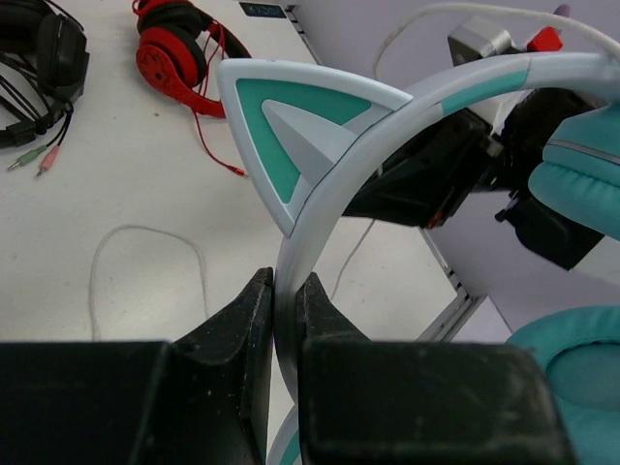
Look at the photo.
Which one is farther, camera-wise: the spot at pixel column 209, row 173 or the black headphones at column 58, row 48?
the spot at pixel column 209, row 173
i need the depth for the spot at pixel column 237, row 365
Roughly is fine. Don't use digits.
six centimetres
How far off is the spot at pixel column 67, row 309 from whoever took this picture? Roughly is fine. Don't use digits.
thirty-eight centimetres
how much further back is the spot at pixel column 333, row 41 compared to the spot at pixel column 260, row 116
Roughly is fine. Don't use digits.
seventy-one centimetres
